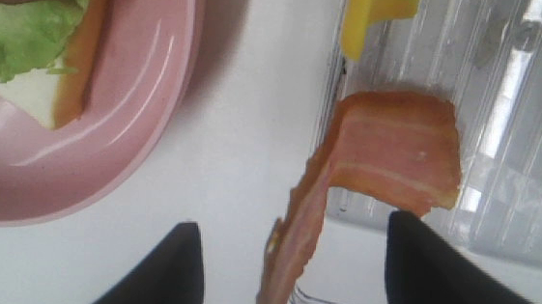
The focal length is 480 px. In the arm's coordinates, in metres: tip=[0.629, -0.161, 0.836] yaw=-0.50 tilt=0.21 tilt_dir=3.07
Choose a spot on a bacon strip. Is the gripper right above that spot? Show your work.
Bacon strip: pixel (388, 149)
Going straight down, the gripper lands at: (286, 248)
Gap right in the image ≈ 0.028 m
Gap up in the image ≈ -0.007 m, after correcting for the viewing angle (in raw pixels, the point is above the landing spot)
Image right, in the arm's axes = (cos(yaw), sin(yaw)) = (cos(-0.50), sin(-0.50)) = (0.878, -0.479)
Image up, in the arm's axes = (-sin(yaw), cos(yaw)) = (0.479, 0.878)
Move = gap right · image right + gap up · image up = 0.028 · (0.878, -0.479) + (-0.007) · (0.479, 0.878) = (0.021, -0.020) m
Goal = tip + move = (0.629, -0.161) + (0.021, -0.020) = (0.650, -0.181) m
Distance to move = √(0.021² + (-0.020)²) = 0.029 m
Lined up (within 0.02 m)? 0.029 ≥ 0.02, so no
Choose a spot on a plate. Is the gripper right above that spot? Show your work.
Plate: pixel (37, 173)
Going straight down, the gripper lands at: (286, 248)
Gap right in the image ≈ -0.123 m
Gap up in the image ≈ -0.034 m, after correcting for the viewing angle (in raw pixels, the point is above the landing spot)
Image right, in the arm's axes = (cos(yaw), sin(yaw)) = (cos(-0.50), sin(-0.50)) = (0.878, -0.479)
Image up, in the arm's axes = (-sin(yaw), cos(yaw)) = (0.479, 0.878)
Move = gap right · image right + gap up · image up = -0.123 · (0.878, -0.479) + (-0.034) · (0.479, 0.878) = (-0.124, 0.029) m
Goal = tip + move = (0.629, -0.161) + (-0.124, 0.029) = (0.505, -0.132) m
Distance to move = √((-0.124)² + 0.029²) = 0.127 m
Lined up (within 0.02 m)? 0.127 ≥ 0.02, so no
